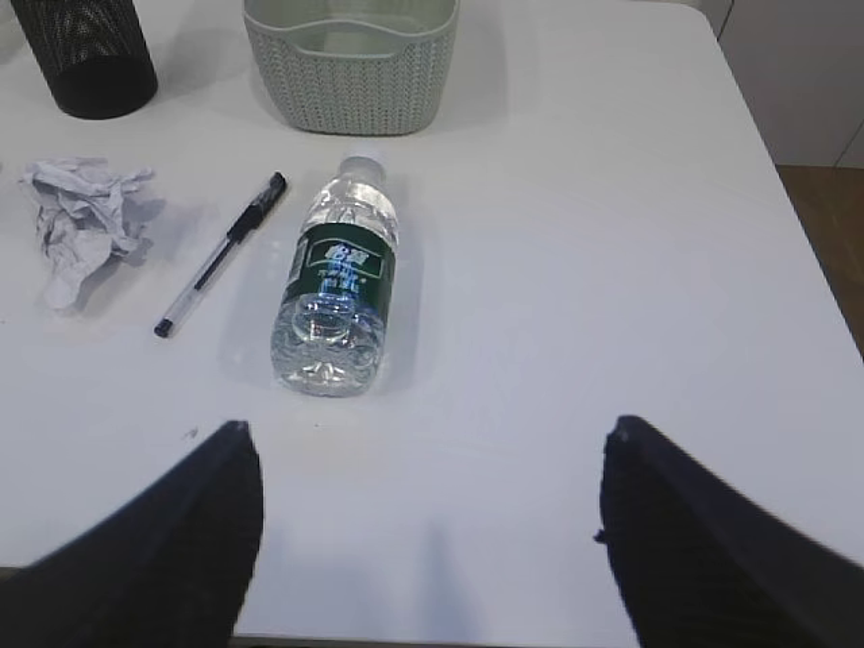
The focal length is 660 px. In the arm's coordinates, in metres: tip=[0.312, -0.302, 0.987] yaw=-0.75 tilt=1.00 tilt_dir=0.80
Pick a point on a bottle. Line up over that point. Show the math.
Bottle: pixel (331, 320)
Where the gripper would land: (403, 617)
Gap right in the picture ≈ -0.040 m
Gap up in the picture ≈ 0.132 m
Picture right, in the arm's axes = (cos(yaw), sin(yaw)) = (cos(-0.75), sin(-0.75)) = (0.732, -0.682)
Picture up, in the arm's axes = (-sin(yaw), cos(yaw)) = (0.682, 0.732)
Move = gap right * picture right + gap up * picture up = -0.040 * (0.732, -0.682) + 0.132 * (0.682, 0.732) = (0.061, 0.124) m
New position = tip + move = (0.312, -0.302) + (0.061, 0.124) = (0.373, -0.178) m
Length of the move = sqrt(0.061^2 + 0.124^2) = 0.138 m
Lined up already (within 0.02 m)? 0.138 >= 0.02, so no
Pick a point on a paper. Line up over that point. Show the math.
Paper: pixel (83, 228)
Where the gripper would land: (403, 617)
Gap right in the picture ≈ -0.199 m
Gap up in the picture ≈ 0.218 m
Picture right, in the arm's axes = (cos(yaw), sin(yaw)) = (cos(-0.75), sin(-0.75)) = (0.732, -0.682)
Picture up, in the arm's axes = (-sin(yaw), cos(yaw)) = (0.682, 0.732)
Move = gap right * picture right + gap up * picture up = -0.199 * (0.732, -0.682) + 0.218 * (0.682, 0.732) = (0.003, 0.295) m
New position = tip + move = (0.312, -0.302) + (0.003, 0.295) = (0.315, -0.007) m
Length of the move = sqrt(0.003^2 + 0.295^2) = 0.295 m
Lined up already (within 0.02 m)? 0.295 >= 0.02, so no
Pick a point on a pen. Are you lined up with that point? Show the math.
Pen: pixel (262, 203)
Where the gripper would land: (403, 617)
Gap right in the picture ≈ -0.100 m
Gap up in the picture ≈ 0.263 m
Picture right, in the arm's axes = (cos(yaw), sin(yaw)) = (cos(-0.75), sin(-0.75)) = (0.732, -0.682)
Picture up, in the arm's axes = (-sin(yaw), cos(yaw)) = (0.682, 0.732)
Move = gap right * picture right + gap up * picture up = -0.100 * (0.732, -0.682) + 0.263 * (0.682, 0.732) = (0.106, 0.261) m
New position = tip + move = (0.312, -0.302) + (0.106, 0.261) = (0.418, -0.041) m
Length of the move = sqrt(0.106^2 + 0.261^2) = 0.282 m
Lined up (within 0.02 m)? 0.282 >= 0.02, so no
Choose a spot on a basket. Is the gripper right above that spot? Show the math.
Basket: pixel (348, 66)
Where the gripper would land: (403, 617)
Gap right in the picture ≈ -0.042 m
Gap up in the picture ≈ 0.340 m
Picture right, in the arm's axes = (cos(yaw), sin(yaw)) = (cos(-0.75), sin(-0.75)) = (0.732, -0.682)
Picture up, in the arm's axes = (-sin(yaw), cos(yaw)) = (0.682, 0.732)
Move = gap right * picture right + gap up * picture up = -0.042 * (0.732, -0.682) + 0.340 * (0.682, 0.732) = (0.201, 0.278) m
New position = tip + move = (0.312, -0.302) + (0.201, 0.278) = (0.513, -0.024) m
Length of the move = sqrt(0.201^2 + 0.278^2) = 0.343 m
Lined up (within 0.02 m)? 0.343 >= 0.02, so no
